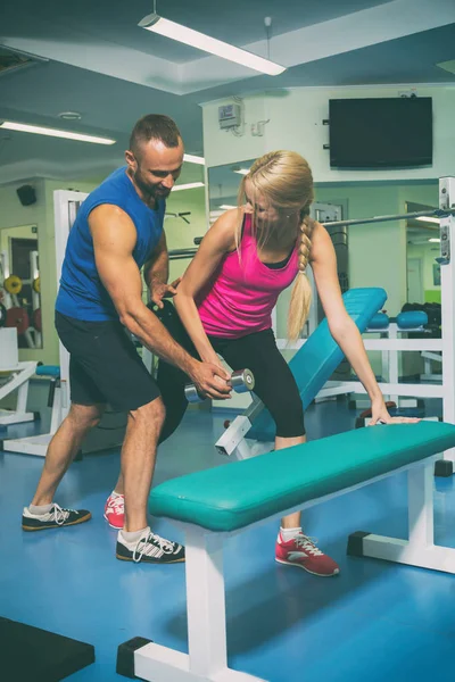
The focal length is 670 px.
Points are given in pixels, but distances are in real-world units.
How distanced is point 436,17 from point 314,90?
1.59 meters

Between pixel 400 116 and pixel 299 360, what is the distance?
13.8 feet

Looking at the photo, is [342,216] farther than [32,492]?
Yes

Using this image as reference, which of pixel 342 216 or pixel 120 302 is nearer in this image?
pixel 120 302

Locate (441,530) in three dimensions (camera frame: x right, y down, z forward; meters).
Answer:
(0.79, 0.70, 2.47)

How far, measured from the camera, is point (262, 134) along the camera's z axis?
6.36m

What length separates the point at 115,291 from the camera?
2037mm

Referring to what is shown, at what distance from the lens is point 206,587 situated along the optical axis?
138 centimetres

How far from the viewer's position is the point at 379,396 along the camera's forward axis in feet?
6.89

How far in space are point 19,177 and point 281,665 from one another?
31.7 ft

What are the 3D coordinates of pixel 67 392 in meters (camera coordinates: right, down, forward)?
(-0.96, 0.31, 4.04)

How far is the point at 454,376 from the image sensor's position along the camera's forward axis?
3195mm

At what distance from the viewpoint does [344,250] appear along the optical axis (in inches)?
280

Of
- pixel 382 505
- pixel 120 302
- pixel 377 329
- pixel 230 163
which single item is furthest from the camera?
pixel 230 163

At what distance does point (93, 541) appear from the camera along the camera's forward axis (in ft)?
8.20

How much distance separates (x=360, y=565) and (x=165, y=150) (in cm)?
145

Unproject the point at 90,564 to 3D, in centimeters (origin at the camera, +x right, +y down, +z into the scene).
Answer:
(-46, 75, 226)

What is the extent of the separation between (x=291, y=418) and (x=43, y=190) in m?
8.70

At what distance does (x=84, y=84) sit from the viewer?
6.25 metres

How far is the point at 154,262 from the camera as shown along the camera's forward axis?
8.29 feet

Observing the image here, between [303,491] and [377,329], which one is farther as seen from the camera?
[377,329]

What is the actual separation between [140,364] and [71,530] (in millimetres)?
817

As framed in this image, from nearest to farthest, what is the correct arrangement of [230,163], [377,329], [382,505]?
[382,505] < [377,329] < [230,163]
